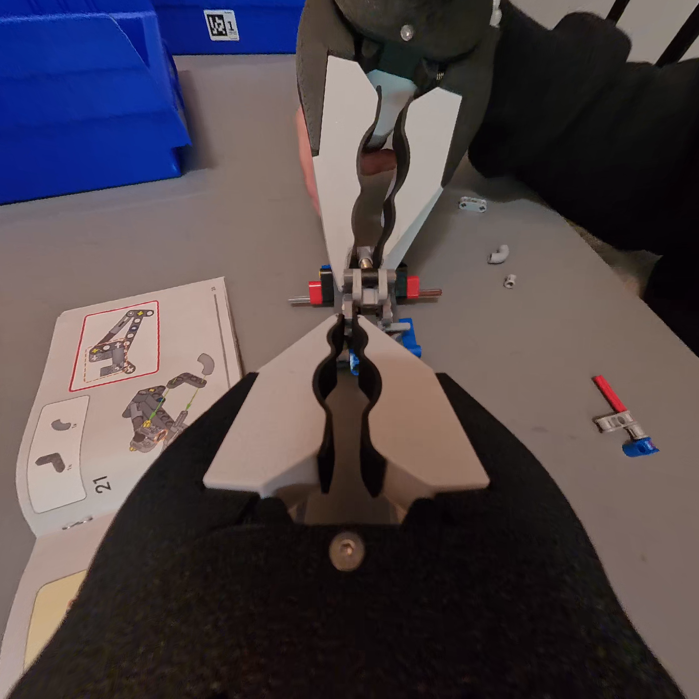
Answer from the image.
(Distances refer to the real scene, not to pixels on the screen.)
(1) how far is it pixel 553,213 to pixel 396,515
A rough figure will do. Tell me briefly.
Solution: ~11 in
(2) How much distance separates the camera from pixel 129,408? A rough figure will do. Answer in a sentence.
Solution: I'd estimate 6 in.
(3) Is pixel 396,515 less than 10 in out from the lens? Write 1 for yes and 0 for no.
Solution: 1
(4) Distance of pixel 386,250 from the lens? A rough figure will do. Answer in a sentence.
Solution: It's roughly 6 in from the lens.
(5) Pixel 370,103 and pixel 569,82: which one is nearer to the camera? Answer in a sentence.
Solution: Pixel 370,103 is closer to the camera.
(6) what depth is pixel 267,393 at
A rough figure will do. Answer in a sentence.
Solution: The camera is 3 in from pixel 267,393.
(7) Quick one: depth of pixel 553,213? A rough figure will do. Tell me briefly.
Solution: Estimated at 10 in.
